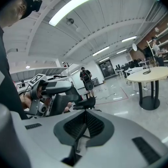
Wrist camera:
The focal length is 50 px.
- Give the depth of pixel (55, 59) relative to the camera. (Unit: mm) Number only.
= 2212
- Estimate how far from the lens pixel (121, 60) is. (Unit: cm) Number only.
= 424.5
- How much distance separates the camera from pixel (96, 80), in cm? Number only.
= 514.4
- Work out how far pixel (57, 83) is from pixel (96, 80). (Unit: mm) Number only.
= 5233
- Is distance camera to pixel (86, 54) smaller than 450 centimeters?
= Yes
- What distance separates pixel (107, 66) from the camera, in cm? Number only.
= 493.7
